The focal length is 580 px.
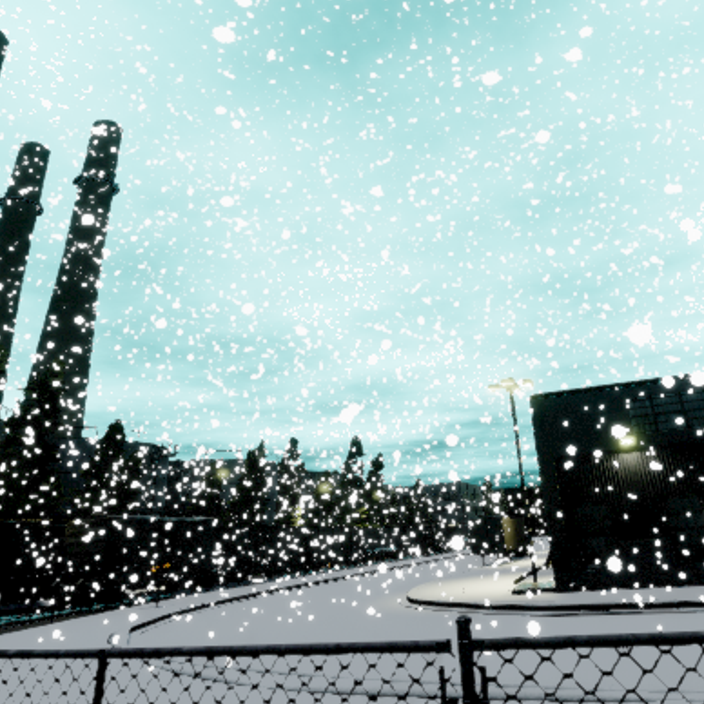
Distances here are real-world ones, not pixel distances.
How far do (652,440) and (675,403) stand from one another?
1.88 meters

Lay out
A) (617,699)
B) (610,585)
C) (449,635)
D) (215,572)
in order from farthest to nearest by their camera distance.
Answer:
(215,572) → (610,585) → (449,635) → (617,699)

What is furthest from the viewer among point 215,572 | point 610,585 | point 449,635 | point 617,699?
point 215,572

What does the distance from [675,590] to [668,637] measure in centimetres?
2288

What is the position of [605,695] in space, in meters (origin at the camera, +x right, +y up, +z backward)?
(3.80, -5.02, -8.84)

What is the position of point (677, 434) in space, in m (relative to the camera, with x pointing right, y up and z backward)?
(13.58, -3.41, -23.02)

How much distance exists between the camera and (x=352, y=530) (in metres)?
70.4

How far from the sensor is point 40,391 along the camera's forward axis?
48060 mm

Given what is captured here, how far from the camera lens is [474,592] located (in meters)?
27.4

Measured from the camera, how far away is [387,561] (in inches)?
3128

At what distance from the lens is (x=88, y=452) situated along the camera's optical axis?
61.5m

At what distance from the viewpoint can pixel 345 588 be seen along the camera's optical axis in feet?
131

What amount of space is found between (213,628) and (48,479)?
98.2 ft

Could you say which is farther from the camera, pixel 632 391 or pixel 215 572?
pixel 215 572

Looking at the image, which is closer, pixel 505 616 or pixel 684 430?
pixel 505 616

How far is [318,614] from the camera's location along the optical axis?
27.3 m

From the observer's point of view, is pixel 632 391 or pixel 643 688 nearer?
pixel 643 688

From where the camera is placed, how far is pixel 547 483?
24.6m

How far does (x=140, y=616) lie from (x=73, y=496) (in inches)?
1153

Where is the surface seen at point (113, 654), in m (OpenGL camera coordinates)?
(-1.08, -1.40, -3.15)

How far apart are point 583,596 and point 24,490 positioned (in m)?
39.5

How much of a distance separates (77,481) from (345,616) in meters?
43.0

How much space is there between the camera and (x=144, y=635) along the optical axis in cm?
2537
